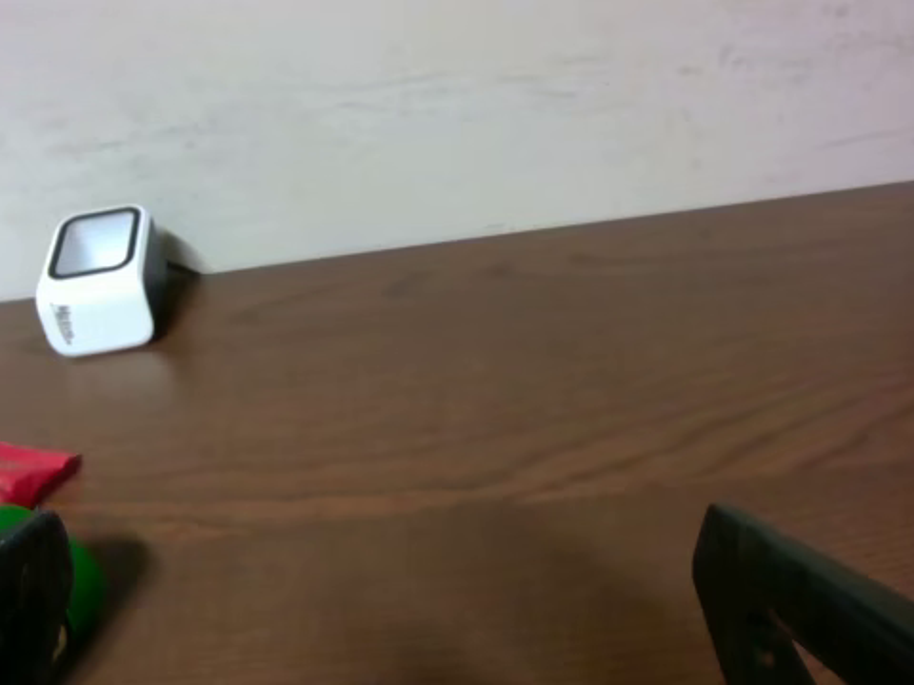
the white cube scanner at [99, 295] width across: 10 centimetres
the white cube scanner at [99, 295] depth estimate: 48 centimetres
